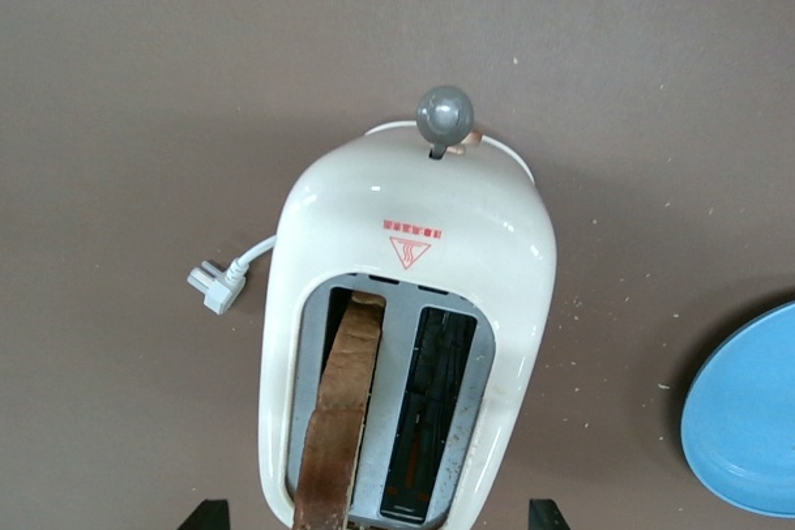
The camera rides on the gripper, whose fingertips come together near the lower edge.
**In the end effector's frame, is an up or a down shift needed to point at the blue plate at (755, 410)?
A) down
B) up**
A)

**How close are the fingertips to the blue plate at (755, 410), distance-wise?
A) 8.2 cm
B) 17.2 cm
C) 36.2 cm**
C)

